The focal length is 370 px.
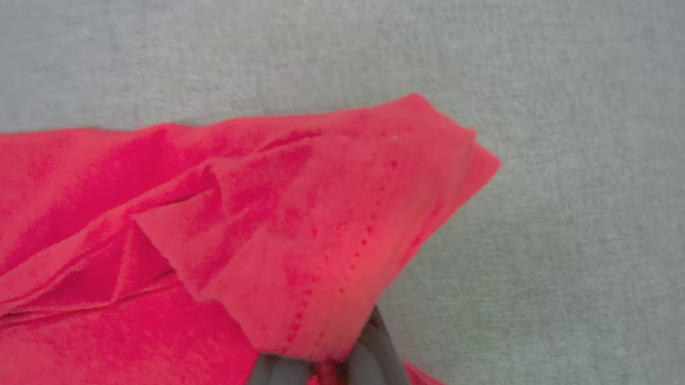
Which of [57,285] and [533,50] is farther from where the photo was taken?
[533,50]

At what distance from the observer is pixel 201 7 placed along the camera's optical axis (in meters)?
0.186

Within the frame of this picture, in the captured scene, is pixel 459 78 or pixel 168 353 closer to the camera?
pixel 168 353

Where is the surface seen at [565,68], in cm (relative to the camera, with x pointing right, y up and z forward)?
(11.0, 6.2, 18.9)

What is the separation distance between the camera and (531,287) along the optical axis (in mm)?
170

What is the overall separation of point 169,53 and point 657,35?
9.74 inches

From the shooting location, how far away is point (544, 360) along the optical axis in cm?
16.7

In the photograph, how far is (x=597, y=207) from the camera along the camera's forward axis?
6.98 inches

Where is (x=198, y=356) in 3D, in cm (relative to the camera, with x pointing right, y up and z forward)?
(-5.7, -6.5, 14.3)

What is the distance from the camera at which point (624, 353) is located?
0.167 m

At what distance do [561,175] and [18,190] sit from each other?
0.240 meters

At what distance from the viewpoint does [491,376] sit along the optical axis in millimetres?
165

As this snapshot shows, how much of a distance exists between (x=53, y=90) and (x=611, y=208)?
0.273 metres

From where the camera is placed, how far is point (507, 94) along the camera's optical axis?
0.605ft

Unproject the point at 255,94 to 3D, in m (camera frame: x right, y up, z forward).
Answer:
(-0.041, 0.047, 0.176)

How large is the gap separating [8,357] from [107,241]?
6.4 centimetres

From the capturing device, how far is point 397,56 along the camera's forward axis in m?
0.184

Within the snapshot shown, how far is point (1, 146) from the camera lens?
14.9 centimetres

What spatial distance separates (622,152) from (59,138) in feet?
0.844

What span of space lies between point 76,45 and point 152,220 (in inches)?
4.46

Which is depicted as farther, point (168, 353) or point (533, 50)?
point (533, 50)
